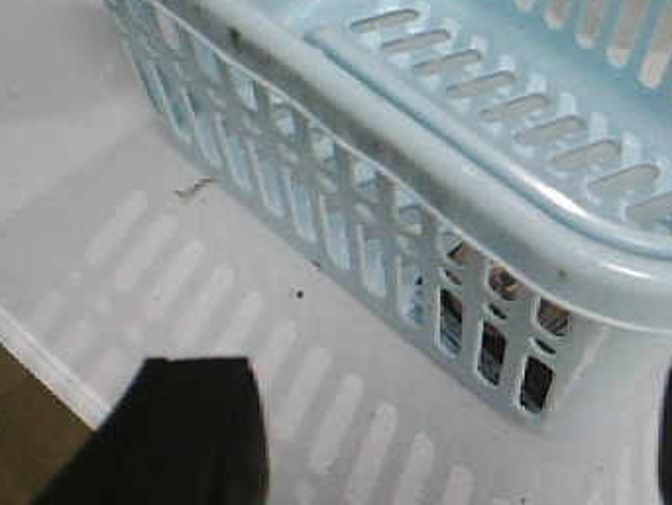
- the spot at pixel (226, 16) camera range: 0.259 metres.
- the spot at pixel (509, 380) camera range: 0.352 metres.
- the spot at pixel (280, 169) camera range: 0.372 metres.
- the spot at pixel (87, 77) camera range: 0.493 metres.
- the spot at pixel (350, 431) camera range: 0.396 metres.
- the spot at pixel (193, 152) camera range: 0.445 metres.
